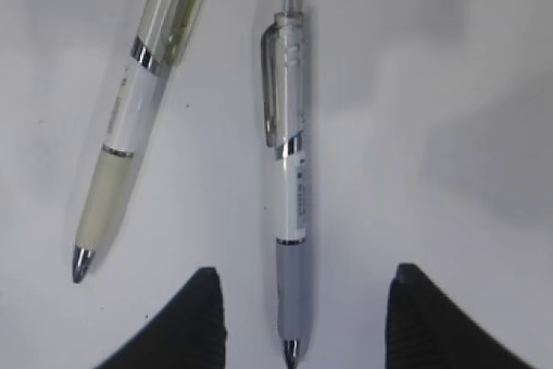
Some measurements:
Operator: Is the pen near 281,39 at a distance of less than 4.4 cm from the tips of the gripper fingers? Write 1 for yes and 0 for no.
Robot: 0
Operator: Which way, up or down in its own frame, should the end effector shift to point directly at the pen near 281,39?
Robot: up
